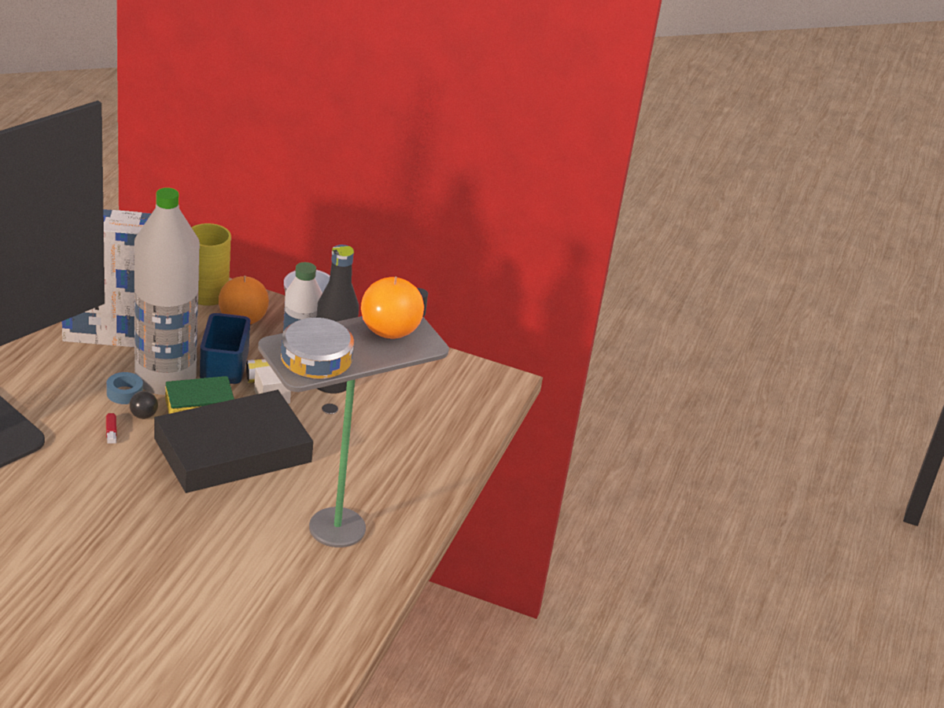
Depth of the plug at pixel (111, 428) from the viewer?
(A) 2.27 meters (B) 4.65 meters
(A)
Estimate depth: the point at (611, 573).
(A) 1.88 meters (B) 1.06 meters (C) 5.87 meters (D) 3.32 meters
(D)
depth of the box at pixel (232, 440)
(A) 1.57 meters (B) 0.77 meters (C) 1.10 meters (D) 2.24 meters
(D)
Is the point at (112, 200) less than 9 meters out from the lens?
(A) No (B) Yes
(B)
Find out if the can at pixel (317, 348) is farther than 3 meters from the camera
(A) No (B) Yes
(A)
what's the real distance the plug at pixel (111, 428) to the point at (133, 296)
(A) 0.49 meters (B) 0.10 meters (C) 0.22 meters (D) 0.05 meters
(C)
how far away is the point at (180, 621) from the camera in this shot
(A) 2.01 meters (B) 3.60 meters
(A)
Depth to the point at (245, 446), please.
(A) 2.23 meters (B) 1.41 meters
(A)
